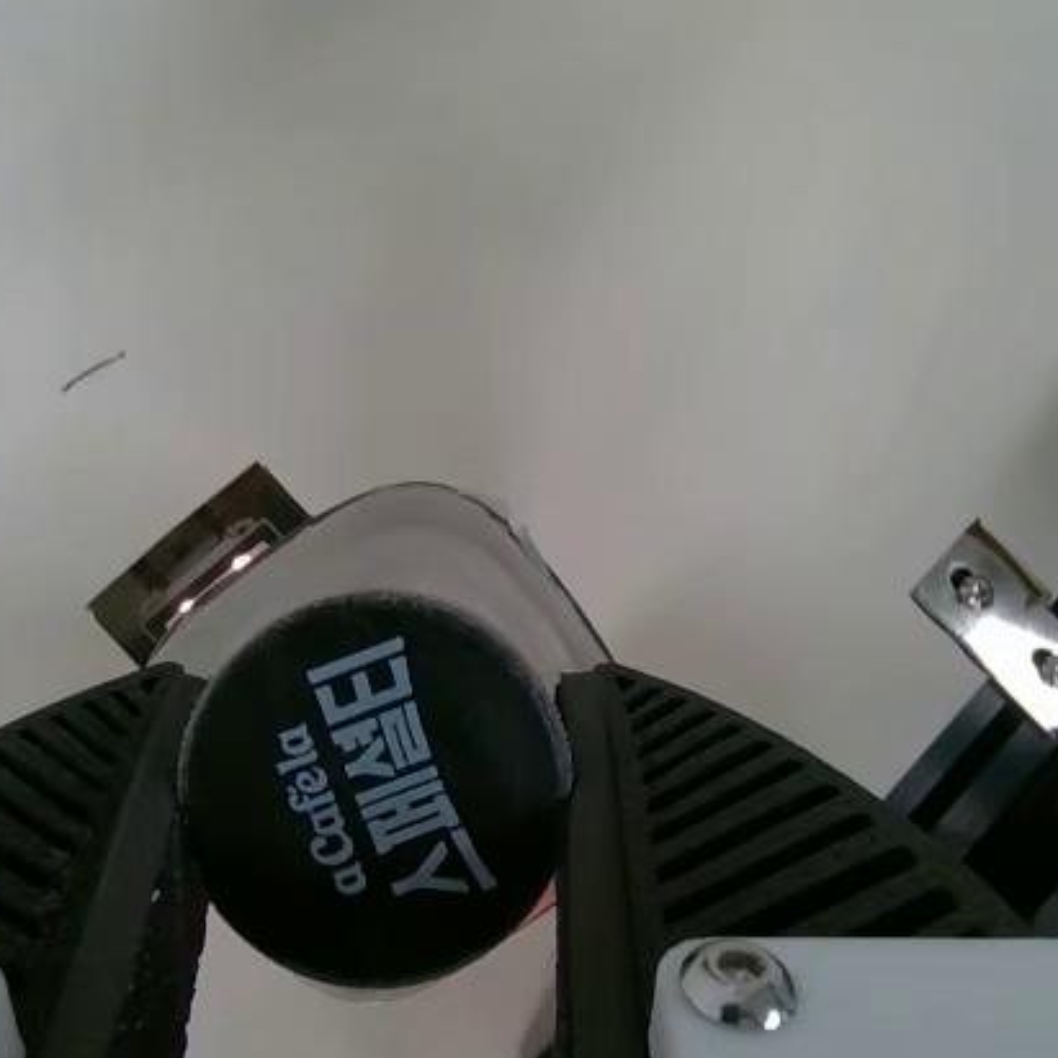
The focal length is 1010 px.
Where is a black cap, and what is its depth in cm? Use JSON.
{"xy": [374, 752], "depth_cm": 10.1}
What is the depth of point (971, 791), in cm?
34.0
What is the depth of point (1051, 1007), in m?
0.066
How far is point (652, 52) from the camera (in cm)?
36.2
